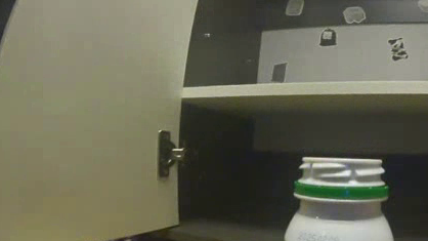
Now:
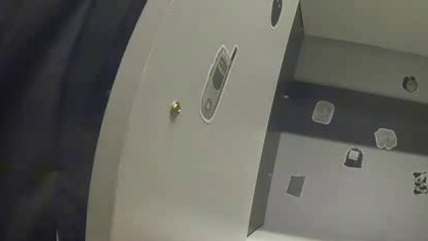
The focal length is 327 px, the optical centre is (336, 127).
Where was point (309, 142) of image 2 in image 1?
[286, 33]
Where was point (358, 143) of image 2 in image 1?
[331, 24]
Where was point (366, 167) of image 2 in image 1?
[340, 43]
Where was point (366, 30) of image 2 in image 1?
out of view
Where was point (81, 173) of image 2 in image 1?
hidden
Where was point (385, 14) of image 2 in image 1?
out of view
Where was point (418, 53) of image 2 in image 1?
out of view
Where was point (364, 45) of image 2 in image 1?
out of view
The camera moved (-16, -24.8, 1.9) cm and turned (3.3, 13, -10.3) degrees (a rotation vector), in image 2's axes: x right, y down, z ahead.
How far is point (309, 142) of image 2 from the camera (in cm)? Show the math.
In image 1: (286, 33)
Lens distortion: too large to triangulate
Estimated depth ≈ 62.3 cm
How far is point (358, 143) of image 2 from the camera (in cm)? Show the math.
In image 1: (331, 24)
Lens distortion: too large to triangulate
Estimated depth ≈ 62.7 cm
